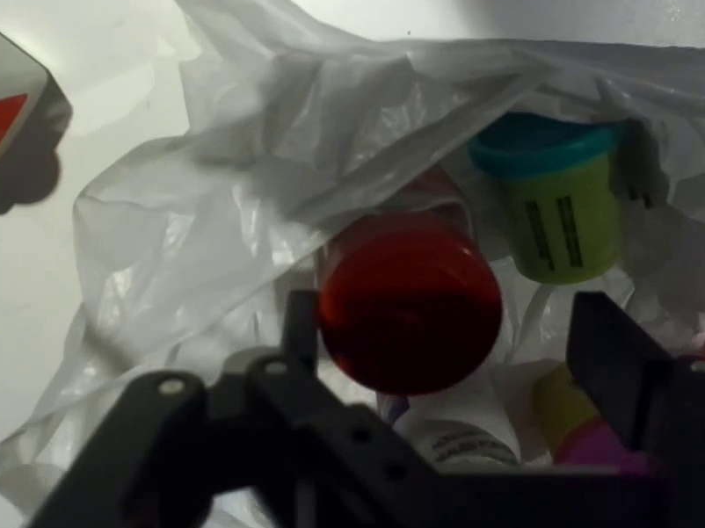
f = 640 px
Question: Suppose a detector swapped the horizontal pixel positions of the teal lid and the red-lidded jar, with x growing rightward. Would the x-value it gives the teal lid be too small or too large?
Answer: too small

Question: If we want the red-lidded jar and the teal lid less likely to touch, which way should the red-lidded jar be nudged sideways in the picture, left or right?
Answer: left

